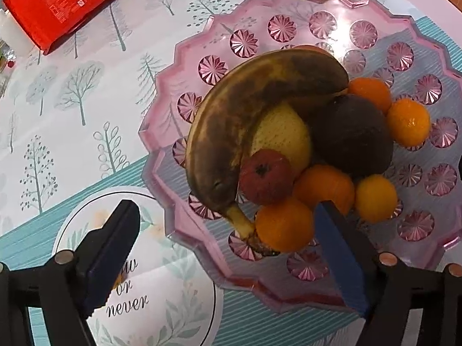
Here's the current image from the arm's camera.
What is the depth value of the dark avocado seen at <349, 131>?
Roughly 160mm
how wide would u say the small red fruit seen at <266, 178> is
Roughly 31mm
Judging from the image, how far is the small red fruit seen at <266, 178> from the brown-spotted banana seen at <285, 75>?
Roughly 61mm
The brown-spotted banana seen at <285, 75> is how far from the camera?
Roughly 151mm
